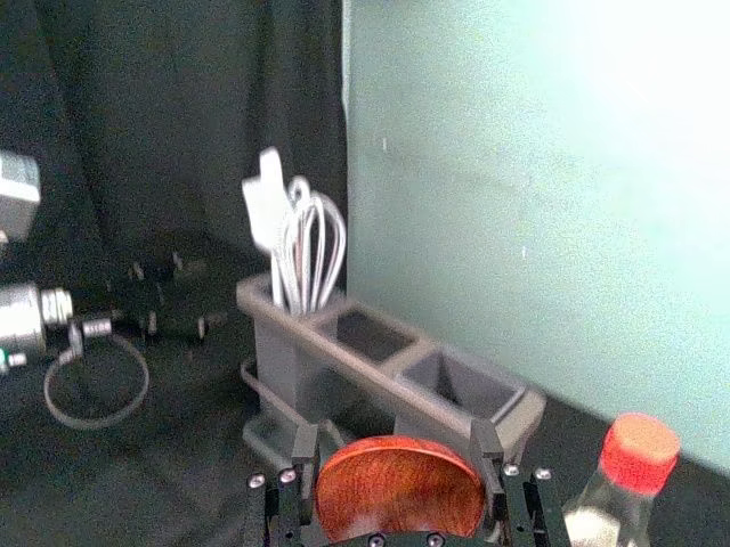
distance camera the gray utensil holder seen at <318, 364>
roughly 36 cm
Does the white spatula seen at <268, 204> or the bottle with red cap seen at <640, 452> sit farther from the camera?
the white spatula
